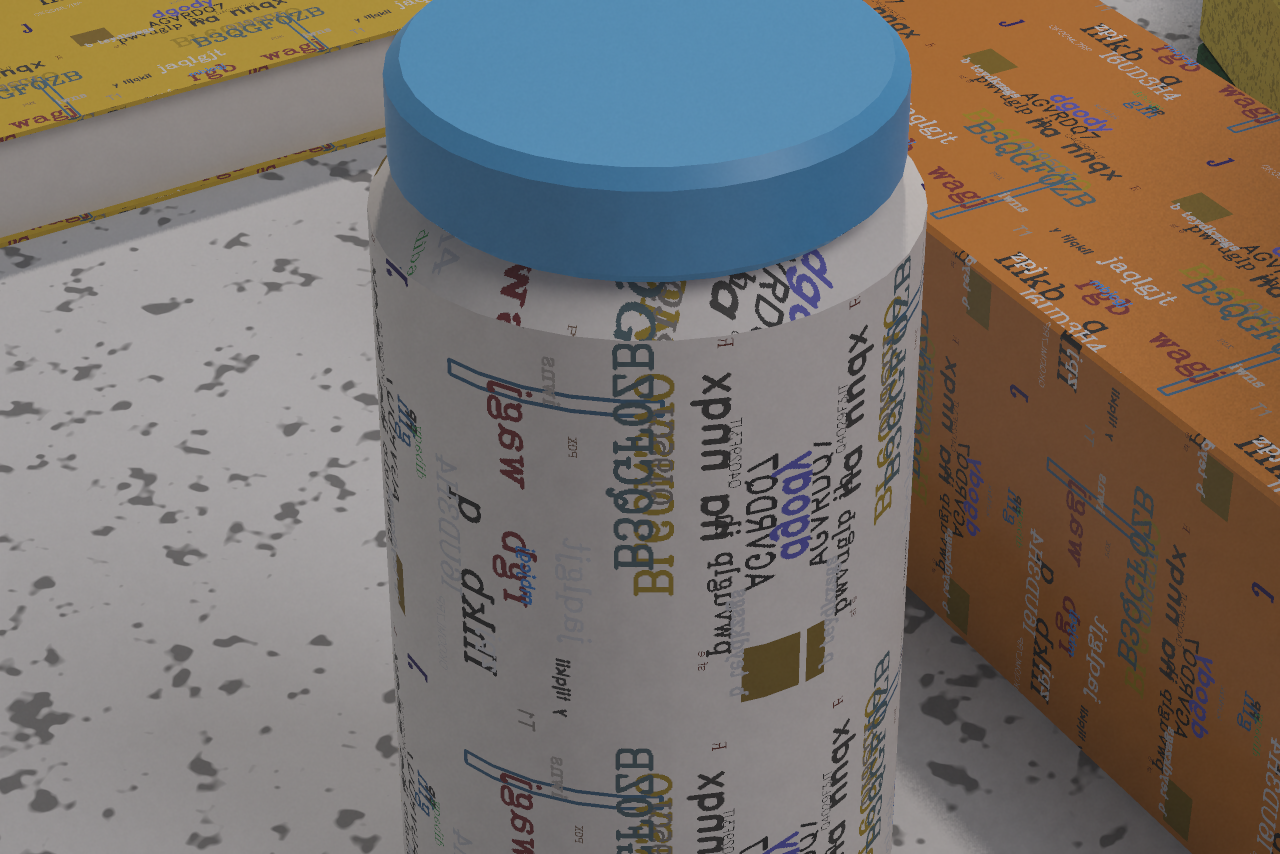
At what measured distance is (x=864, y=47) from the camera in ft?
1.221

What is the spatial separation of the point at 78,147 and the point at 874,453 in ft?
0.853

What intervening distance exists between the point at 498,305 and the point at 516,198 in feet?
0.046

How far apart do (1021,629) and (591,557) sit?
0.388 feet

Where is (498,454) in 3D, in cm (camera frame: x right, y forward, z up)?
(-1.7, 36.9, -0.3)

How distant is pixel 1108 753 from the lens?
458mm

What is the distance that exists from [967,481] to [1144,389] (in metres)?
0.053

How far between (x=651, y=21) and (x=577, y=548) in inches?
2.57

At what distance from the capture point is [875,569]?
0.391 metres

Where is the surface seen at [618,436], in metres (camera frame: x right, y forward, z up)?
(-0.003, 0.362, -0.001)

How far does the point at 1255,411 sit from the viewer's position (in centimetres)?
42.0

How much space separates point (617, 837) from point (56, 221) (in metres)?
0.249

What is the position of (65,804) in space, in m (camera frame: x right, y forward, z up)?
(-0.085, 0.456, -0.056)

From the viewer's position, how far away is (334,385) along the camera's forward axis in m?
0.551

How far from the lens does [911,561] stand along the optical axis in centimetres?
49.5

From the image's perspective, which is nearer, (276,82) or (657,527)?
(657,527)

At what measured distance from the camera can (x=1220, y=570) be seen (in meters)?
0.419

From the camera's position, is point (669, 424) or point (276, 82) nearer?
point (669, 424)

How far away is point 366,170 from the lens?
0.618 metres

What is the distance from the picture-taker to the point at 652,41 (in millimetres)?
374
